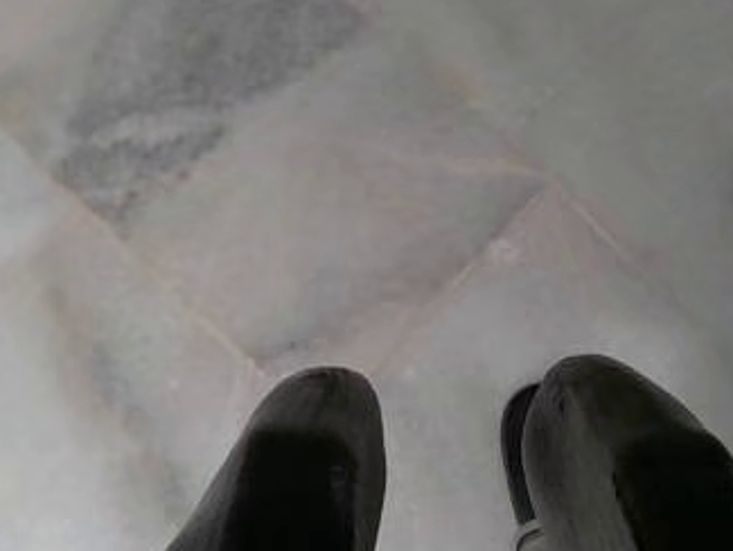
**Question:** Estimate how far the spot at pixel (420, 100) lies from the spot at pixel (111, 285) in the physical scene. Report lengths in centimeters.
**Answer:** Around 27.7cm, point to point.

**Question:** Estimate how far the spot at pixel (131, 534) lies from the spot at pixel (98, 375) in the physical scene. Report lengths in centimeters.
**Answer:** Around 12.4cm, point to point.

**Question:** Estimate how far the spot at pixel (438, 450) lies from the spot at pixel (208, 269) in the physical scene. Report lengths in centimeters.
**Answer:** Around 22.3cm, point to point.

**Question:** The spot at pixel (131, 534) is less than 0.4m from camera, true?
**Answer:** no

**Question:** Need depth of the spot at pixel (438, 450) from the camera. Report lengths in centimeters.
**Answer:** The camera is 66.9cm from the spot at pixel (438, 450).

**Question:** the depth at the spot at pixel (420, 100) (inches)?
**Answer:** Around 27.6in.

